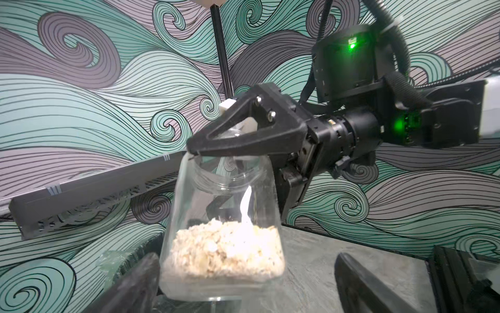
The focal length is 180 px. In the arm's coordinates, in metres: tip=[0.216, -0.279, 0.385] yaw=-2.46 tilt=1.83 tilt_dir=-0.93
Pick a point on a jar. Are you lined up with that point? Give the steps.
Jar: at (223, 259)
Spot straight below the gripper: (247, 259)
Gap right in the image: about -0.012 m
Gap up in the image: about -0.003 m
Image right, in the arm's axes = (cos(yaw), sin(yaw)) = (cos(-2.46), sin(-2.46)) = (-0.777, -0.630)
Image up, in the arm's axes = (-sin(yaw), cos(yaw)) = (0.630, -0.777)
Move = gap right * image right + gap up * image up = -0.012 * (-0.777, -0.630) + (-0.003) * (0.630, -0.777) = (0.007, 0.010) m
New position = tip + move = (0.216, -0.279) + (0.007, 0.010) = (0.223, -0.269) m
Length of the move = sqrt(0.007^2 + 0.010^2) = 0.012 m
Lined up (within 0.02 m)? 0.012 < 0.02, so yes
